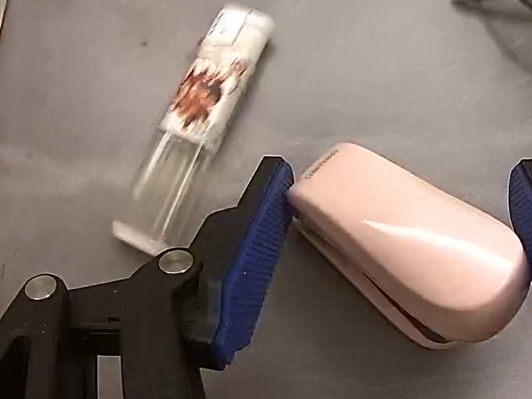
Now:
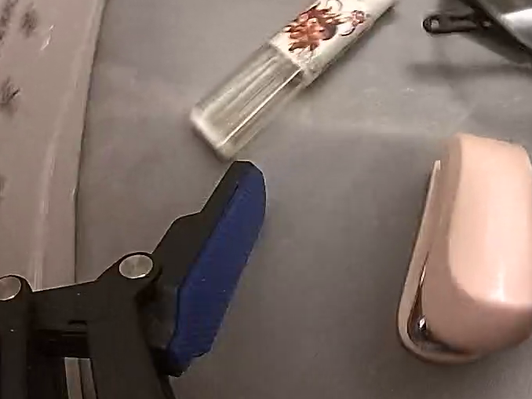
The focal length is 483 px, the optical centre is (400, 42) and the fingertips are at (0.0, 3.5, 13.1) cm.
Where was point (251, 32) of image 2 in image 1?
[135, 95]
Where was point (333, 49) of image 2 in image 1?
[226, 109]
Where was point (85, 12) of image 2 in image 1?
out of view
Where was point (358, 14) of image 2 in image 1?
[236, 65]
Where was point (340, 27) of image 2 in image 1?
[225, 86]
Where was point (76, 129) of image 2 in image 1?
out of view
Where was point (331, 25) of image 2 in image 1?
[215, 87]
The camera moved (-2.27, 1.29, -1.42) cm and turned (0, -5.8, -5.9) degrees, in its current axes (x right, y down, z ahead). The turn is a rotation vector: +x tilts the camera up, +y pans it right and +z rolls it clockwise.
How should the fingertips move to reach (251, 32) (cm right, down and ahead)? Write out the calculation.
Same point in image 1: (135, 95)
Lens distortion: too large to triangulate
Estimated depth: about 15.7 cm
Right of the camera: about -5.0 cm
Down from the camera: about -0.3 cm
From the fingertips = (right, down, depth) - fingertips = (-5.0, -0.3, 15.7) - (0.0, 3.5, 13.1) = (-5.0, -3.8, 2.6) cm
Would closing now pinch that exact spot? no
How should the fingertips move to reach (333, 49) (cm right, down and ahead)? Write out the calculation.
Same point in image 1: (226, 109)
Lens distortion: too large to triangulate
Estimated depth: about 14.9 cm
Right of the camera = (x - centre x) * depth / focal length = (333 - 400) * 14.9 / 483 = -2.1 cm
Down from the camera = (y - centre y) * depth / focal length = (49 - 42) * 14.9 / 483 = 0.2 cm
From the fingertips = (right, down, depth) - fingertips = (-2.1, 0.2, 14.9) - (0.0, 3.5, 13.1) = (-2.1, -3.3, 1.8) cm
Would closing now pinch that exact spot? no
